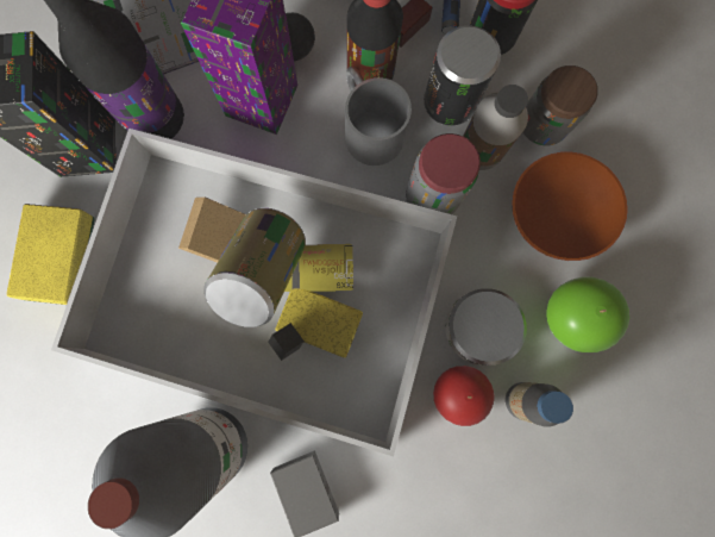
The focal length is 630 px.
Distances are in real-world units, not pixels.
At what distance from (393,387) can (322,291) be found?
137 mm

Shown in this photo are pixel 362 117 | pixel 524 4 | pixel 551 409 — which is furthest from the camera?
pixel 362 117

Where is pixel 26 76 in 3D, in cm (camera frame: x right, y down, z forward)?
(-30.5, -17.7, 55.5)

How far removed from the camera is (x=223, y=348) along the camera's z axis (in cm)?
72.7

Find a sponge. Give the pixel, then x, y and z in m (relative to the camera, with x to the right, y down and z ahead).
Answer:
(321, 320), at (-0.041, 0.059, 0.708)

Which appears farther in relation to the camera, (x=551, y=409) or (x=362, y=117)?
(x=362, y=117)

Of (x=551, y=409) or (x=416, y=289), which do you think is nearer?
(x=551, y=409)

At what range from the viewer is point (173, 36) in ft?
2.56

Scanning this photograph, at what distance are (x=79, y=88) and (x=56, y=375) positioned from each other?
1.095 feet

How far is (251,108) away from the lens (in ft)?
2.34

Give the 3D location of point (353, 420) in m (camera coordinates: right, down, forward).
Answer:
(-0.005, 0.174, 0.717)

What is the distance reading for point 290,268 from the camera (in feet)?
2.08

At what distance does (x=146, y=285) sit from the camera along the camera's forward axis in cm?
73.6

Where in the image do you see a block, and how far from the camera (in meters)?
(286, 341), 0.672 meters

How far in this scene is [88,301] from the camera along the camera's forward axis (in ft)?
2.29

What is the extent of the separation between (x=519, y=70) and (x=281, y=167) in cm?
31.8

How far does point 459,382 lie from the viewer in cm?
67.3

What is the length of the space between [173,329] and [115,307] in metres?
0.07

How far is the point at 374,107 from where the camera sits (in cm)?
76.5

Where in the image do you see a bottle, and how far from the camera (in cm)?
(374, 29), 64.6 cm
